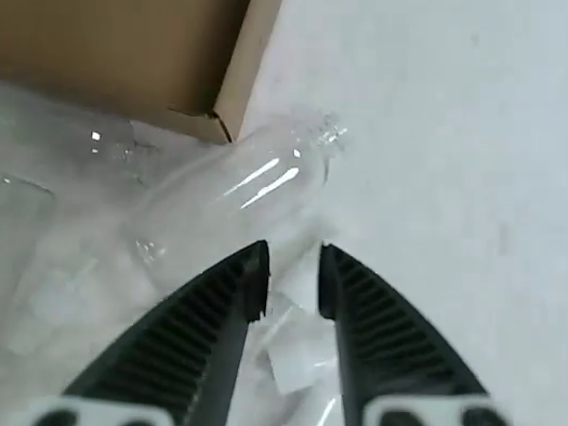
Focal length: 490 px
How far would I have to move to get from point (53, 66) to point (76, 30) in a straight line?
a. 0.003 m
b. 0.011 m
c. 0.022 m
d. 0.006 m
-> c.
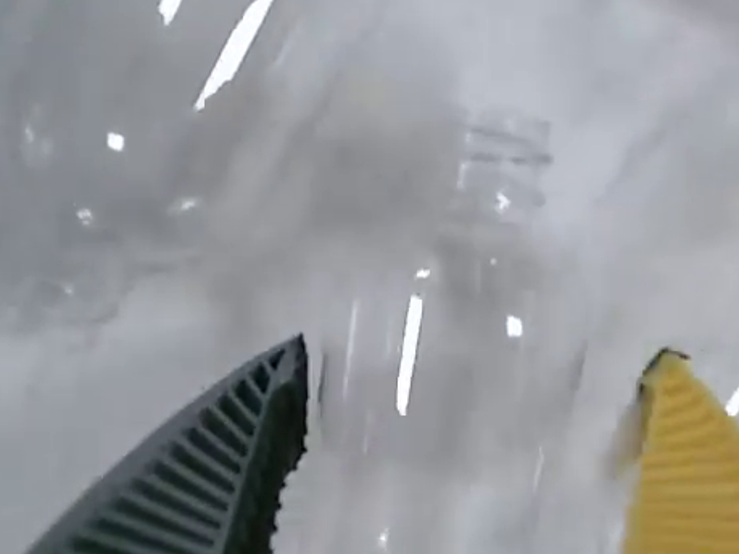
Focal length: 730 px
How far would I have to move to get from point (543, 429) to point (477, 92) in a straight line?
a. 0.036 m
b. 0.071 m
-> b.
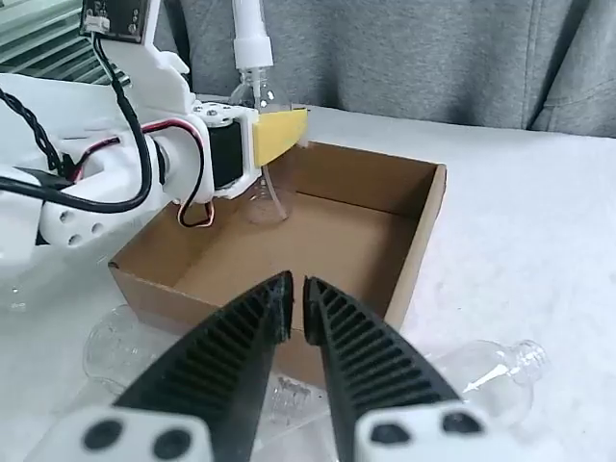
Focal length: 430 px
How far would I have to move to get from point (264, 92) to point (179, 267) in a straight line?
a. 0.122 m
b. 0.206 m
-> a.
